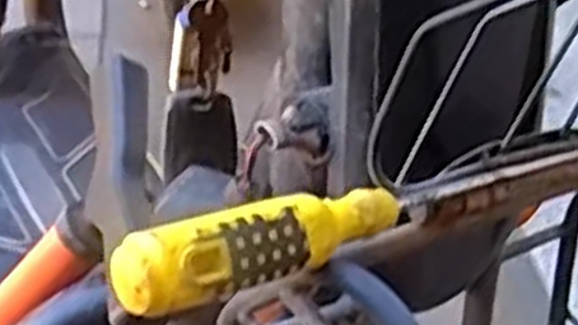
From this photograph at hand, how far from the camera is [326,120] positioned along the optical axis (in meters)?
0.425

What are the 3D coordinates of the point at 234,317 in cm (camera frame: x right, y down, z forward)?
(-2.1, 6.0, 38.1)

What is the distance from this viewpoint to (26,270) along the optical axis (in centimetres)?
59.3

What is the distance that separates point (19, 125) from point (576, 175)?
648 mm

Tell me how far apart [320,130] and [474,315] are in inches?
6.46

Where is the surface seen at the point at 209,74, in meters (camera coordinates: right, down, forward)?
(-0.035, -0.039, 0.440)

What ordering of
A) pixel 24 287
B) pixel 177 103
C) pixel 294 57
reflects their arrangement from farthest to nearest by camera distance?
pixel 24 287, pixel 294 57, pixel 177 103

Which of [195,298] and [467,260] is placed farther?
[467,260]

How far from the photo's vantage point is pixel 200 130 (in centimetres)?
45.3

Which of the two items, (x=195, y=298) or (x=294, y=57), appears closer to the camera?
(x=195, y=298)

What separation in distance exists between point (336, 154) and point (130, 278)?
0.159 metres

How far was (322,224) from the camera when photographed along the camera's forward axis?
1.055 feet

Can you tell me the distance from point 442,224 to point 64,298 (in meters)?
0.274

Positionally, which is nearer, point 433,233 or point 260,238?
point 260,238

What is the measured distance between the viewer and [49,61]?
107.1 centimetres

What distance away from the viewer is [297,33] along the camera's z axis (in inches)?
19.37

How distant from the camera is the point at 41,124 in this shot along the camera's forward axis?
0.969m

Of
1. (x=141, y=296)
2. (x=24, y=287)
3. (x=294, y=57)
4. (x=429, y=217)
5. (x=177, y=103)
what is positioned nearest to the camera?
(x=141, y=296)

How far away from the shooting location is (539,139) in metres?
0.419

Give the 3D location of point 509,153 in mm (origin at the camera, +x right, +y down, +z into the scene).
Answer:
(93, -4, 407)

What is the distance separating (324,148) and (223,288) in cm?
14.4

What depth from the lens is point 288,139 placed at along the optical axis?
421mm

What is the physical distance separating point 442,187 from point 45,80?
73.1cm
